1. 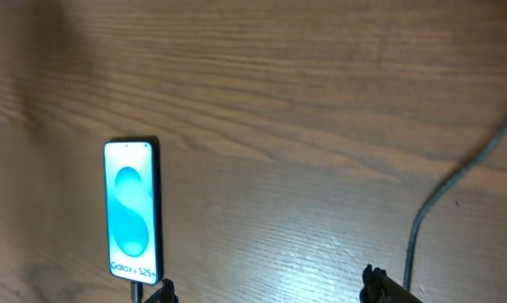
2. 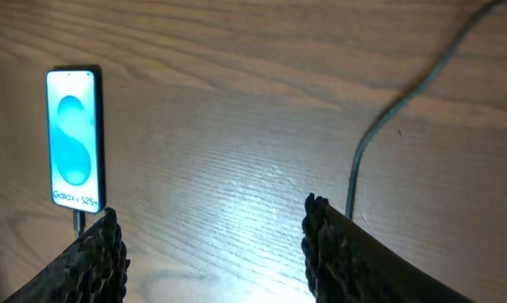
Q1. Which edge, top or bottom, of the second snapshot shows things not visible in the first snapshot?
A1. Bottom

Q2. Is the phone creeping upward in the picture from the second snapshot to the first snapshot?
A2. No

